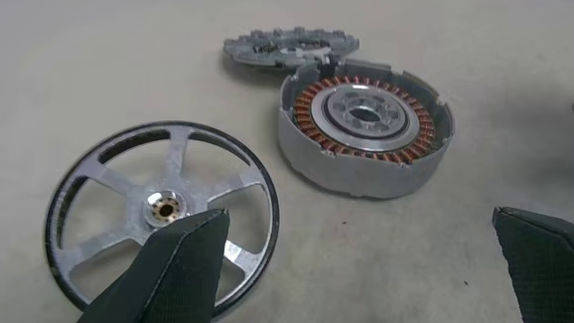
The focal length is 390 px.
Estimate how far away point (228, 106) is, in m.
0.20
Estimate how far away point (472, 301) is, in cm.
13.6
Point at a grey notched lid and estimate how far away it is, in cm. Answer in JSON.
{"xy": [292, 48], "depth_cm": 21.9}
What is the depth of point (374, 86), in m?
0.19
